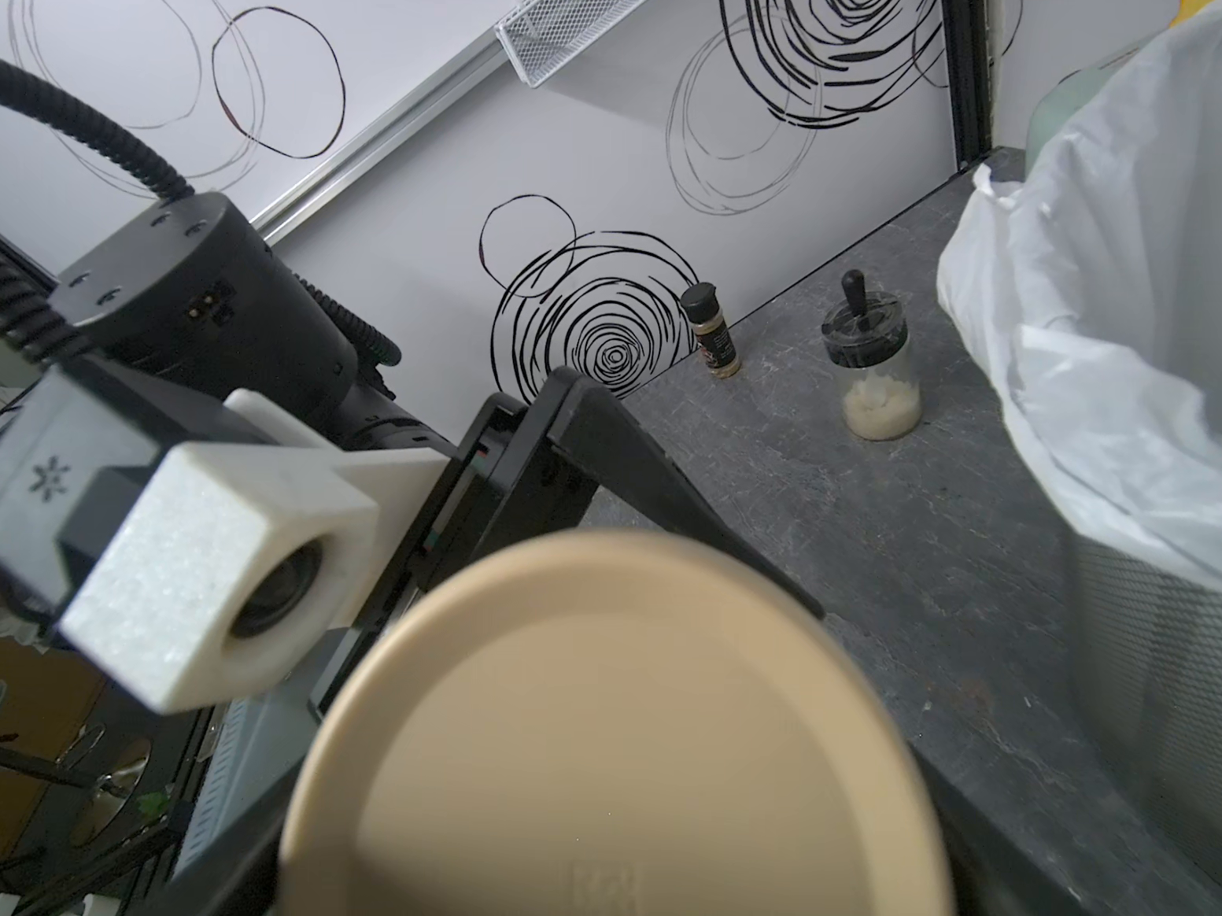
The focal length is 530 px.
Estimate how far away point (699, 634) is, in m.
0.062
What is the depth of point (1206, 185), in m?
0.188
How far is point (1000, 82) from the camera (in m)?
0.643
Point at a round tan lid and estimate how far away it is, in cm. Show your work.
Pixel: (610, 740)
Edges: (323, 727), (893, 727)
Apparent size = 893 - 323 = 570 px
Real size ≈ 6.6 cm
Depth = focal length · real size / apparent size = 530 · 6.6 / 570 = 6.1 cm
